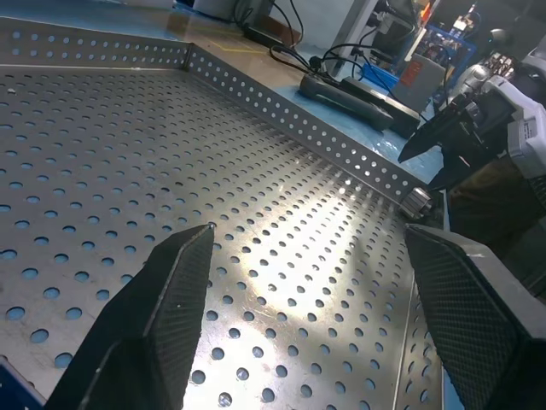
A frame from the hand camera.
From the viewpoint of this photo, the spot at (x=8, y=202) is 0.176 m away.
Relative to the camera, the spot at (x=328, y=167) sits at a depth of 0.414 m.
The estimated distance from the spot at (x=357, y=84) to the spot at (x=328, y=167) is 0.393 m.
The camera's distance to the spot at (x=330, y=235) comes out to 0.287 m.
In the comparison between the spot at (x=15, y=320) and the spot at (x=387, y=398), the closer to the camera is the spot at (x=15, y=320).
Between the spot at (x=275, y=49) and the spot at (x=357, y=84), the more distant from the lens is the spot at (x=275, y=49).
